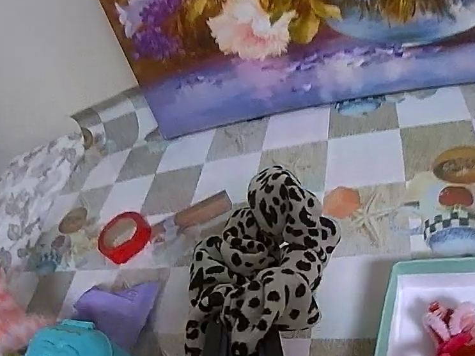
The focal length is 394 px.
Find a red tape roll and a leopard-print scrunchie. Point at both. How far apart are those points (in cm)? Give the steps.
Red tape roll: pixel (126, 235), depth ≈ 37.8 cm
Leopard-print scrunchie: pixel (262, 253), depth ≈ 14.0 cm
Difference across the image ≈ 11.8 cm
Depth difference = 37.8 - 14.0 = 23.8 cm
Straight-line distance = √(difference across the image² + depth difference²) = √(11.8² + 23.8²) = 26.6 cm
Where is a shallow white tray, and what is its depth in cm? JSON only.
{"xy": [402, 273], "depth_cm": 22.2}
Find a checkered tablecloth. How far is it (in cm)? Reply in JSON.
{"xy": [362, 163], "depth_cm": 31.3}
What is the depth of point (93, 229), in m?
0.43
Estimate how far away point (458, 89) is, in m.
0.31
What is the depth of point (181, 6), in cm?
35.2
